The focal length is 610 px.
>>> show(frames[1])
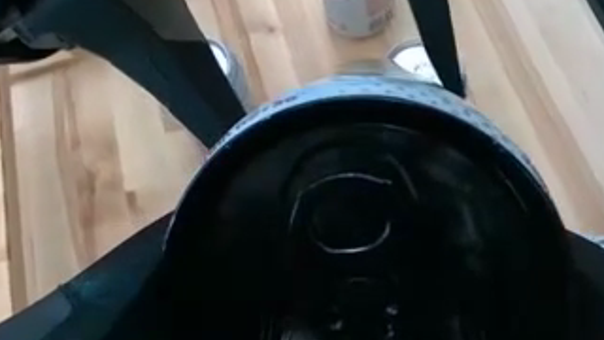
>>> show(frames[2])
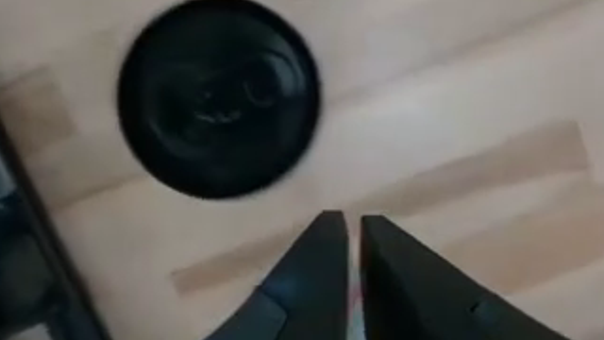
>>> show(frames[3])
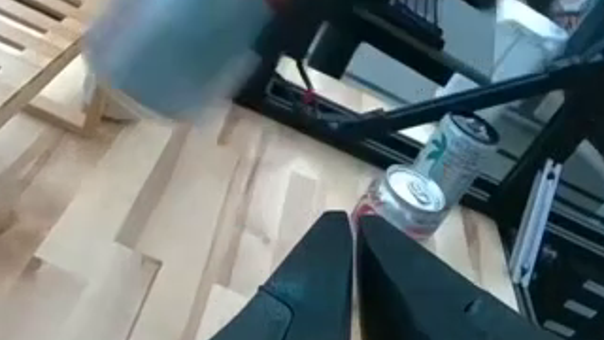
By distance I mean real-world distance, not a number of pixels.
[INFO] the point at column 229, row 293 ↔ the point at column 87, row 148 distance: 0.19 m
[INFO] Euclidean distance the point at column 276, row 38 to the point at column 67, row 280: 0.28 m
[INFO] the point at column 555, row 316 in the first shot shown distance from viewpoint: 0.08 m
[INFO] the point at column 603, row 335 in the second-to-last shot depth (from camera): 0.37 m
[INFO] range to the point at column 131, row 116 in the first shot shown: 0.57 m
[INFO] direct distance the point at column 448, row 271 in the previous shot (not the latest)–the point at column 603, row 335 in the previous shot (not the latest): 0.34 m
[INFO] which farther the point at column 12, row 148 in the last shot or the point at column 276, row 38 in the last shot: The point at column 12, row 148 in the last shot
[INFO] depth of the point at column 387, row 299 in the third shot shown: 0.08 m
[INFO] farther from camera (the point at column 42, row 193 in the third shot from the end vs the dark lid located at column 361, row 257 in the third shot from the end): The point at column 42, row 193 in the third shot from the end
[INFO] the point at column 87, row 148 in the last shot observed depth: 0.55 m
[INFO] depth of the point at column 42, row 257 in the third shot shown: 0.45 m
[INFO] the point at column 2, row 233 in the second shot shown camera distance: 0.29 m
